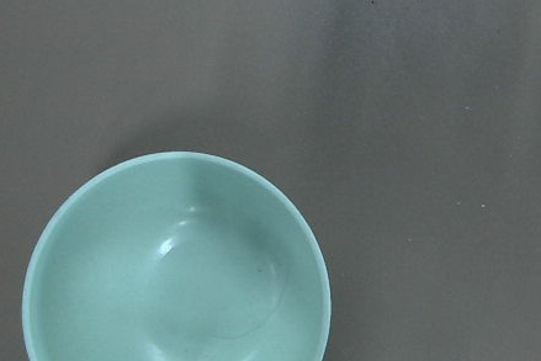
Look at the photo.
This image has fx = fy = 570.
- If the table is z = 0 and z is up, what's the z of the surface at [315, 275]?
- 4.8 centimeters
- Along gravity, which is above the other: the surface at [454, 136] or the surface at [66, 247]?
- The surface at [66, 247]
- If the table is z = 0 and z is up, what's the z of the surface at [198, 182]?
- 3.3 centimeters
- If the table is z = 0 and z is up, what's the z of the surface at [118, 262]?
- 1.7 centimeters
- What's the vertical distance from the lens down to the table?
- 30.4 centimeters
